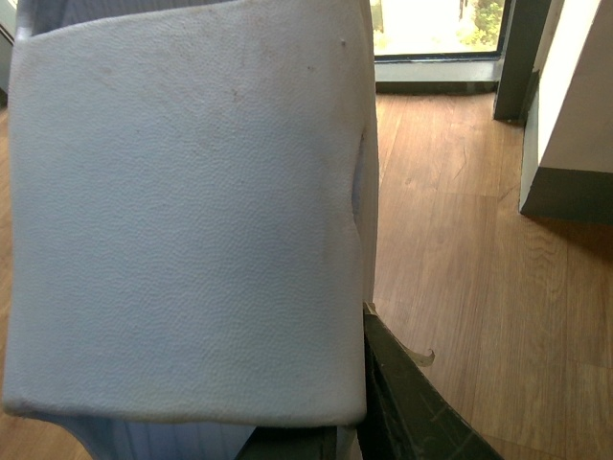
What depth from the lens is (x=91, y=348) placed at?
61mm

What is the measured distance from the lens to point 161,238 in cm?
6.1

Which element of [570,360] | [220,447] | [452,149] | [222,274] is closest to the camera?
[222,274]

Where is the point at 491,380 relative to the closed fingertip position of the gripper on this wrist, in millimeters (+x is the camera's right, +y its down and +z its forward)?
(240, 174, 407)

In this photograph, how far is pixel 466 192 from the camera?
27.48 inches

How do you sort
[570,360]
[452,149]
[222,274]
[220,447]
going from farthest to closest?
[452,149]
[570,360]
[220,447]
[222,274]

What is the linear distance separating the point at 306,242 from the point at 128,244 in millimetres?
29

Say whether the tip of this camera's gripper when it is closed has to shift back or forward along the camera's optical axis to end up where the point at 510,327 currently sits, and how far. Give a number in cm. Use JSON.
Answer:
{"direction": "forward", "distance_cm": 44.1}

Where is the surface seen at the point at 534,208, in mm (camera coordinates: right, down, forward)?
(380, -45, 632)

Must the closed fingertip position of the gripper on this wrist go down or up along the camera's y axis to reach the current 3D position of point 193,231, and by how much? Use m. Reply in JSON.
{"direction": "up", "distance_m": 0.022}

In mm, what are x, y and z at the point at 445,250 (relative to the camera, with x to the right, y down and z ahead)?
(232, 25, 635)

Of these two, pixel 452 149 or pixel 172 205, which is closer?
pixel 172 205

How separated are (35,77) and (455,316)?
1.924ft

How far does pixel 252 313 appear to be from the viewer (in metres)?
0.060

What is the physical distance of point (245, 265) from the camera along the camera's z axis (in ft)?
0.199

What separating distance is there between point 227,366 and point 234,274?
0.014m

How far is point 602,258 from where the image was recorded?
1.899 feet

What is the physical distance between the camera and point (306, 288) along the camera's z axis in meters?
0.064

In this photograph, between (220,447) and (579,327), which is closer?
(220,447)

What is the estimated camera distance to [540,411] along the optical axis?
1.575 feet

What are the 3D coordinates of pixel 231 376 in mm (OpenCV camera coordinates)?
(-11, 21, 58)

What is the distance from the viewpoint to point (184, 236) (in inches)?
2.39

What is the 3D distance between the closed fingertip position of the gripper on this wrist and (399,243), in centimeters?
57.6

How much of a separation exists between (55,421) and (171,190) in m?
0.046

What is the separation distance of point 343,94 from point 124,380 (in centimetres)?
6.1

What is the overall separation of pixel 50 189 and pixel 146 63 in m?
0.027
